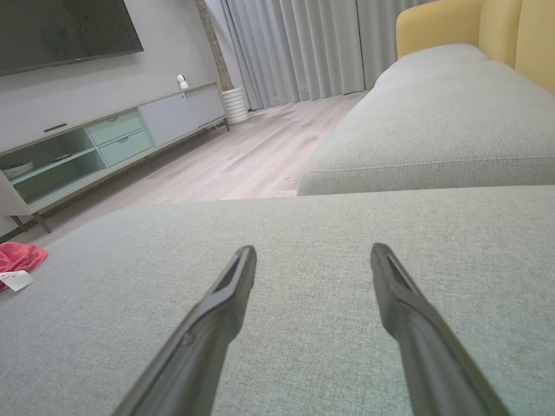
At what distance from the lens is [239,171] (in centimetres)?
184.9

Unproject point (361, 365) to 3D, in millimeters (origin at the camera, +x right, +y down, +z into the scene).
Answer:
(47, 90, 151)

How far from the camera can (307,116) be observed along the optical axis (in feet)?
9.48

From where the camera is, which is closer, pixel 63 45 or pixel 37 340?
pixel 37 340

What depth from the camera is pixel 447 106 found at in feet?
2.03

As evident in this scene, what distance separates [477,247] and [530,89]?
709 millimetres

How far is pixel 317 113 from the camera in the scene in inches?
115.34

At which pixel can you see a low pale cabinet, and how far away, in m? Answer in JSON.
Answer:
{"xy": [111, 136], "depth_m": 2.150}

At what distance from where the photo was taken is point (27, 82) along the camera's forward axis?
2.05 meters

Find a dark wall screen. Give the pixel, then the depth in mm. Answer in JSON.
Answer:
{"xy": [43, 31], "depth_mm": 2038}

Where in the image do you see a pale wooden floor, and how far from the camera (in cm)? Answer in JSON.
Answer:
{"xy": [239, 162], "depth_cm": 204.5}

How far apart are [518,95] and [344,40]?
3.21 meters

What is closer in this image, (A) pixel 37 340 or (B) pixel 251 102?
(A) pixel 37 340

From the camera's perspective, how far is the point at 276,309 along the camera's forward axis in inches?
8.15

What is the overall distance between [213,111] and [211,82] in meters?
0.28

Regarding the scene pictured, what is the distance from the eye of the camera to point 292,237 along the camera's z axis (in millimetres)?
292

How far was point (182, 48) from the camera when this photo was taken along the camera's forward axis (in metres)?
3.20

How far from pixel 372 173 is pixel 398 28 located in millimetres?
2496

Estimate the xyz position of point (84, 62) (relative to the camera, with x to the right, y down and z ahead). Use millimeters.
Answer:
(-1464, -1105, 2367)

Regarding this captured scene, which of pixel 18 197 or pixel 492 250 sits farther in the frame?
pixel 18 197
